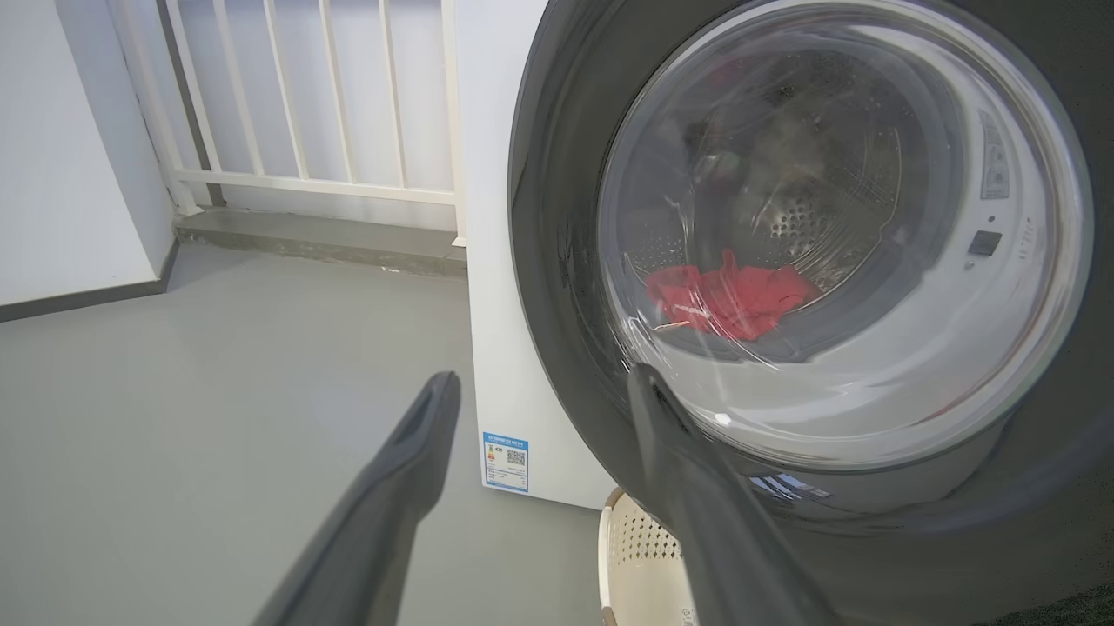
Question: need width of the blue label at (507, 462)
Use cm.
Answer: 6.1

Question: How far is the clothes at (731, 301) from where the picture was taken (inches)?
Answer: 17.6

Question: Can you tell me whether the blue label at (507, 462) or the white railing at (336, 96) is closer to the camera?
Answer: blue label

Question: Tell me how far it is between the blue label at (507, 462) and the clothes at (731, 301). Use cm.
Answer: 34.3

